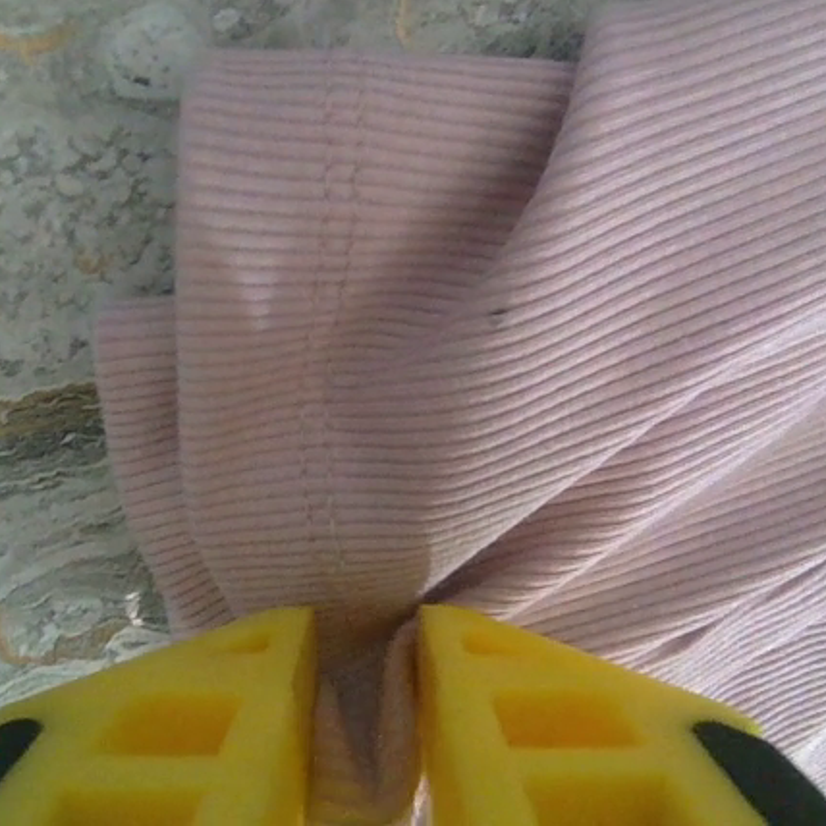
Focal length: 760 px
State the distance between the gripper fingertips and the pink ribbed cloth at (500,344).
42 millimetres
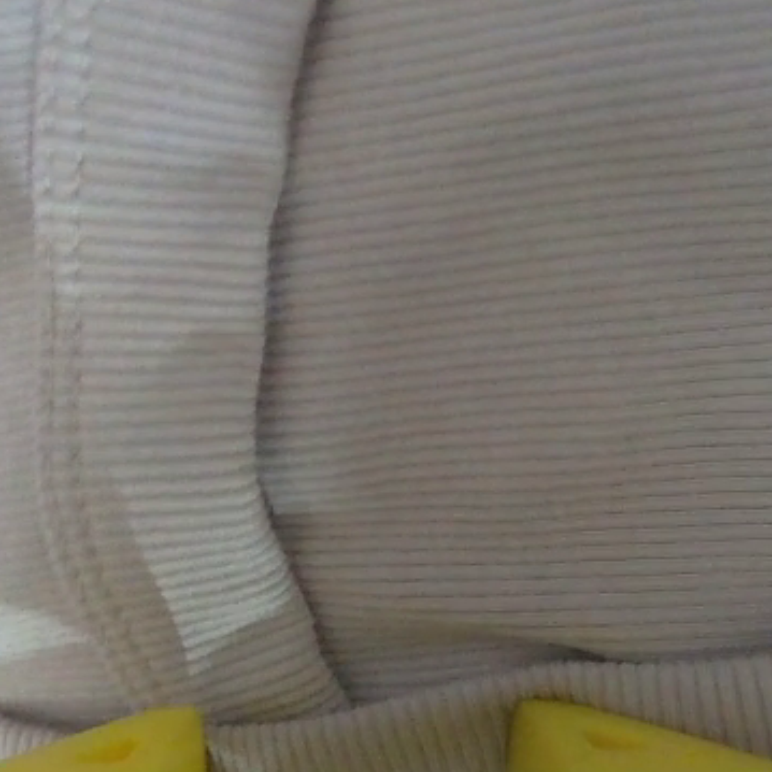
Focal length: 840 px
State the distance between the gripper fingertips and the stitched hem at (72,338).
54 millimetres
